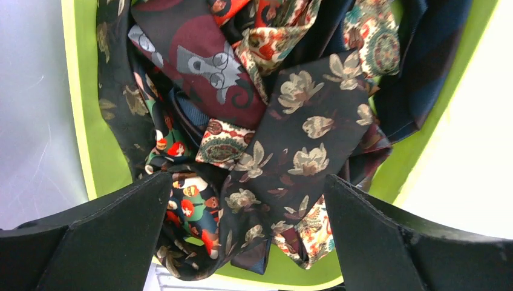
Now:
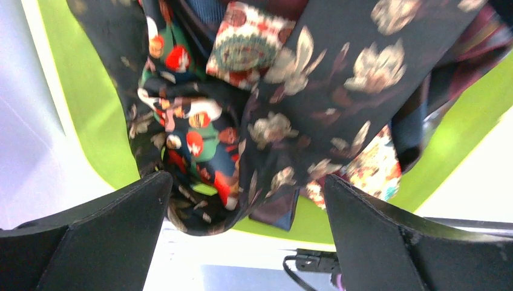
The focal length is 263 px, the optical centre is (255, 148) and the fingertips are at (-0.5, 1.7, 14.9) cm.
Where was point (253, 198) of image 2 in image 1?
[230, 249]
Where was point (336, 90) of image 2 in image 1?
[282, 176]
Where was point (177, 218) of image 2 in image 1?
[172, 266]
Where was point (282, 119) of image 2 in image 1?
[249, 193]
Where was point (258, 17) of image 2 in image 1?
[229, 128]
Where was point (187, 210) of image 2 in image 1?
[180, 259]
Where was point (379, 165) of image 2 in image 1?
[321, 223]
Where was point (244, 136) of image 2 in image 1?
[222, 204]
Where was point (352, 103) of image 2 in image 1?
[295, 184]
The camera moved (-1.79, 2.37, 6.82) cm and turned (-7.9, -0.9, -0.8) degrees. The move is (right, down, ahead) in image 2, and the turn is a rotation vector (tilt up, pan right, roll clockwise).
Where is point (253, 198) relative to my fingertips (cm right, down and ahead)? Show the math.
Same point in image 1: (230, 249)
Lens distortion: small
With the camera's turn undone = (230, 249) rotated by (7.9, 0.9, 0.8) degrees = (234, 209)
Disparity in x = 234 - 253 = -19 px
Pixels from centre = 234 - 255 = -21 px
Depth = (focal length · move right - pixels from centre · move ahead) / disparity = (263 · (-1.79) - (-21) · 6.82) / (-19) = (-470.77 - (-143.22)) / (-19) = -327.55 / (-19) = 17.2 cm
Right of the camera = (x - centre x) · depth / focal length = (253 - 255) · 17.2 / 263 = -0.1 cm
Down from the camera = (y - centre y) · depth / focal length = (198 - 148) · 17.2 / 263 = 3.3 cm
From the fingertips = (right, down, depth) - fingertips = (-0.1, 3.3, 17.2) - (-0.5, 1.7, 14.9) = (0.4, 1.6, 2.3) cm
Between the fingers? no
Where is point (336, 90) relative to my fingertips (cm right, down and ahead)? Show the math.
Same point in image 1: (282, 176)
Lens distortion: small
With the camera's turn undone = (282, 176) rotated by (7.9, 0.9, 0.8) degrees = (286, 140)
Disparity in x = 286 - 336 = -50 px
Pixels from centre = 286 - 255 = 31 px
Depth = (focal length · move right - pixels from centre · move ahead) / disparity = (263 · (-1.79) - 31 · 6.82) / (-50) = (-470.77 - 211.42) / (-50) = -682.19 / (-50) = 13.6 cm
Right of the camera = (x - centre x) · depth / focal length = (336 - 255) · 13.6 / 263 = 4.2 cm
Down from the camera = (y - centre y) · depth / focal length = (90 - 148) · 13.6 / 263 = -3.0 cm
From the fingertips = (right, down, depth) - fingertips = (4.2, -3.0, 13.6) - (-0.5, 1.7, 14.9) = (4.7, -4.7, -1.3) cm
Between the fingers? no
